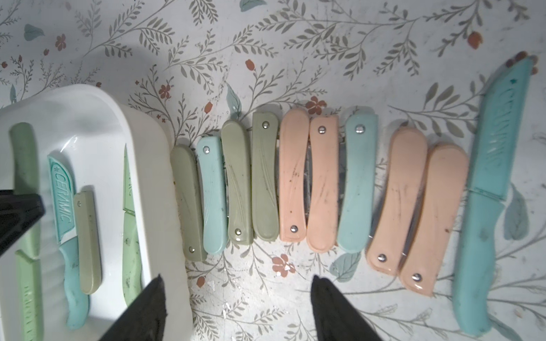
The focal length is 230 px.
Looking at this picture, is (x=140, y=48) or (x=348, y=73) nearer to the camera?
(x=348, y=73)

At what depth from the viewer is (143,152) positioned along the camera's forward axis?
15.8 cm

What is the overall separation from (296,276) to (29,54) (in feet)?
1.204

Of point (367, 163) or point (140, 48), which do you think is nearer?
point (367, 163)

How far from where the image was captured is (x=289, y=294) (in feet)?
0.679

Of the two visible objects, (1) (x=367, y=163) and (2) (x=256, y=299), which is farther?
(2) (x=256, y=299)

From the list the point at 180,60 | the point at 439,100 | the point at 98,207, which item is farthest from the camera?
the point at 98,207

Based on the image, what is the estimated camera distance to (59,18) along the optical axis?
0.222 m

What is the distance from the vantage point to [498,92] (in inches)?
6.75

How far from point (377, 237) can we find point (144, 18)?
0.271 metres

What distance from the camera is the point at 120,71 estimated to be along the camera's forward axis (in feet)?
0.707

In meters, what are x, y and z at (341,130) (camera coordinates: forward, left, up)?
(0.190, -0.051, 0.030)

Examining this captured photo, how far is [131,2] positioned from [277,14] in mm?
149

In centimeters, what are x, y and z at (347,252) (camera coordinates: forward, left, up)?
(18.9, -5.4, -5.7)

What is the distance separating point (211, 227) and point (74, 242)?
160mm

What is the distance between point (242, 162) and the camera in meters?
0.193

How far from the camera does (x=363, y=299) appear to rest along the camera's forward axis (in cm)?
19.9

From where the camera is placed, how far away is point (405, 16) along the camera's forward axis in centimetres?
17.8

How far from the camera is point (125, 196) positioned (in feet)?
0.703

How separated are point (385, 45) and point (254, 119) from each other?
0.358 ft

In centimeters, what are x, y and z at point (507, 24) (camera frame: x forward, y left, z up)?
(17.1, -15.2, 9.0)

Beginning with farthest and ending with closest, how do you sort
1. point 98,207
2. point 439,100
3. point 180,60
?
point 98,207, point 180,60, point 439,100

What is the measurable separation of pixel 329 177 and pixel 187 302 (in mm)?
161
